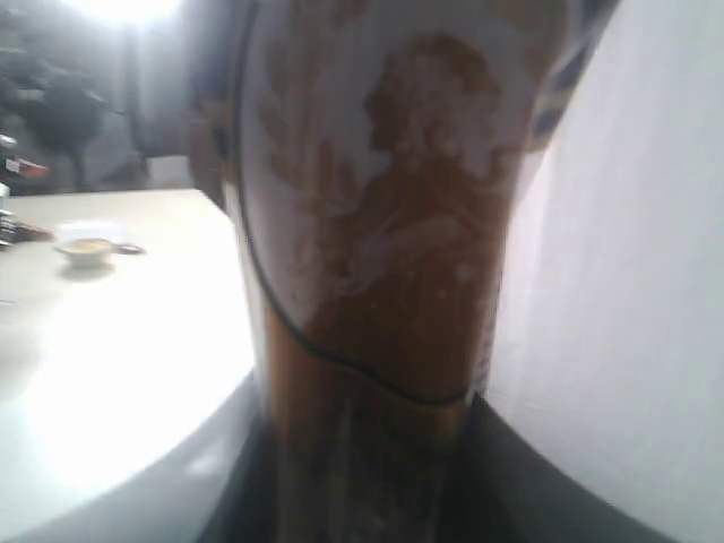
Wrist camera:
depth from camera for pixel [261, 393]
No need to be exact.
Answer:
about 9 centimetres
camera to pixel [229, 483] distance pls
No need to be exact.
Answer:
about 8 centimetres
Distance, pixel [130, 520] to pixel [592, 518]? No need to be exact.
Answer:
about 5 centimetres
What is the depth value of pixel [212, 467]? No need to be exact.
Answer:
about 8 centimetres
